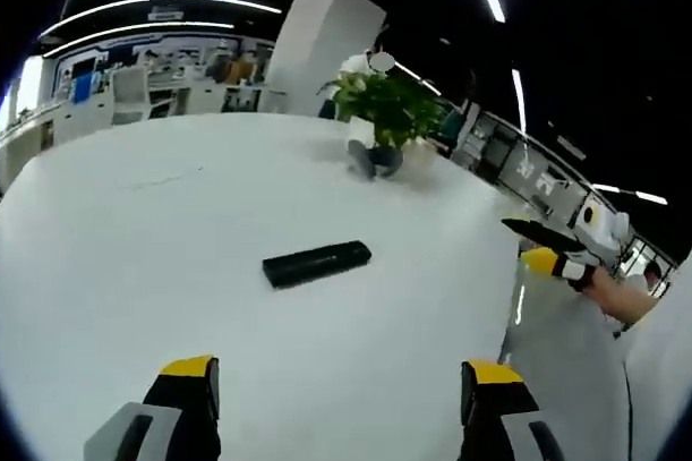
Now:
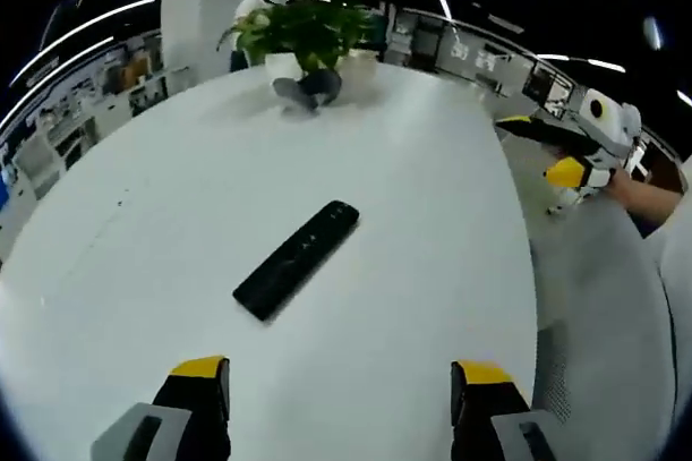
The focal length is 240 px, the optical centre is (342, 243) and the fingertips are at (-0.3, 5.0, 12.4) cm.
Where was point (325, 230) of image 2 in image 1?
[344, 256]
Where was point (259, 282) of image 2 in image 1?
[284, 263]
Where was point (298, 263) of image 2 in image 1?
[316, 265]
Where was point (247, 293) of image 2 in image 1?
[273, 265]
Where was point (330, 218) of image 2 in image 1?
[352, 250]
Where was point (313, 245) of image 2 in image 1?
[331, 260]
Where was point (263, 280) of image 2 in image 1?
[287, 263]
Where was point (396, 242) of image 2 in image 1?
[392, 286]
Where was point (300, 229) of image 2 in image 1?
[327, 246]
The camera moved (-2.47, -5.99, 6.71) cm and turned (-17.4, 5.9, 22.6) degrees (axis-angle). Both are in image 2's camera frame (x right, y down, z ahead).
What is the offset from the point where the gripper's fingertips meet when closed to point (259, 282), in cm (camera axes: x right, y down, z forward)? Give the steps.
Match in image 1: (284, 263)
Lens distortion: small
Without the rotation = (284, 263) rotated by (17.4, -5.9, -22.6) degrees = (255, 217)
Shift in y = 217 - 282 = -65 px
Pixels from centre = 217 - 243 = -26 px
Depth = (focal length · move down - pixels from centre · move ahead) / shift = (240 · (-5.99) - (-26) · 6.71) / (-65) = (-1437.6 - (-174.46)) / (-65) = -1263.14 / (-65) = 19.4 cm
Right of the camera ≈ -7.1 cm
Down from the camera ≈ 3.4 cm
From the fingertips = (right, down, depth) - fingertips = (-7.1, 3.4, 19.4) - (-0.3, 5.0, 12.4) = (-6.8, -1.6, 7.0) cm
Between the fingers? no
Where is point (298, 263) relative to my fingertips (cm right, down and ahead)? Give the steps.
Match in image 1: (316, 265)
Lens distortion: small
Without the rotation = (316, 265) rotated by (17.4, -5.9, -22.6) degrees = (287, 207)
Shift in y = 207 - 263 = -56 px
Pixels from centre = 207 - 243 = -36 px
Depth = (focal length · move down - pixels from centre · move ahead) / shift = (240 · (-5.99) - (-36) · 6.71) / (-56) = (-1437.6 - (-241.56)) / (-56) = -1196.04 / (-56) = 21.4 cm
Right of the camera = (x - centre x) · depth / focal length = (298 - 342) · 21.4 / 240 = -3.9 cm
Down from the camera = (y - centre y) · depth / focal length = (263 - 243) · 21.4 / 240 = 1.8 cm
From the fingertips = (right, down, depth) - fingertips = (-3.9, 1.8, 21.4) - (-0.3, 5.0, 12.4) = (-3.6, -3.2, 9.0) cm
Between the fingers? no
